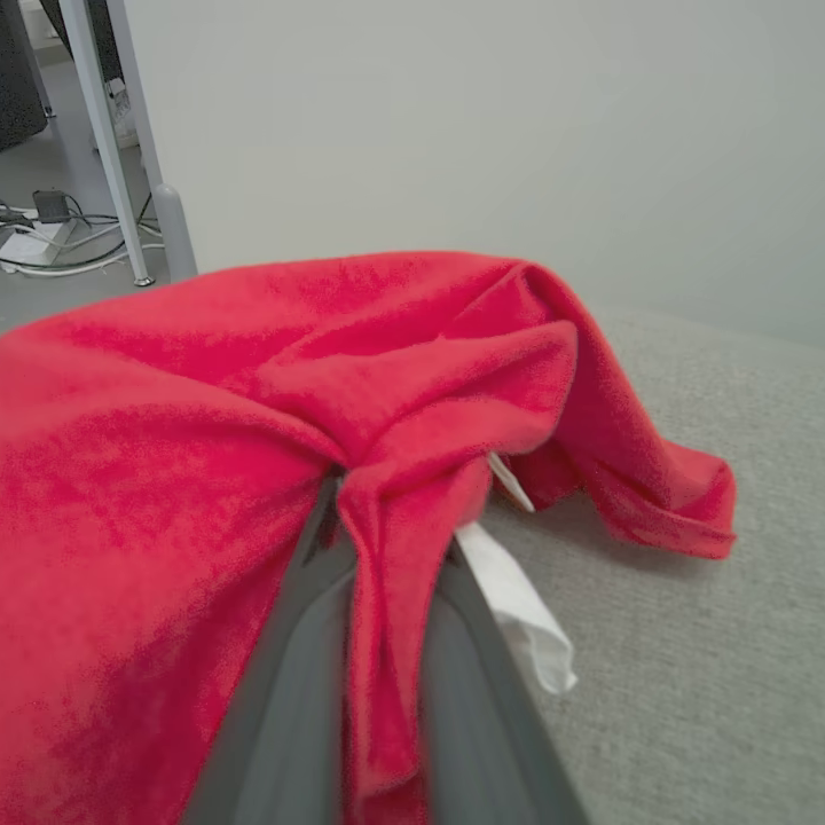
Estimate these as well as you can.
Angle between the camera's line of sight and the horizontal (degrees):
37
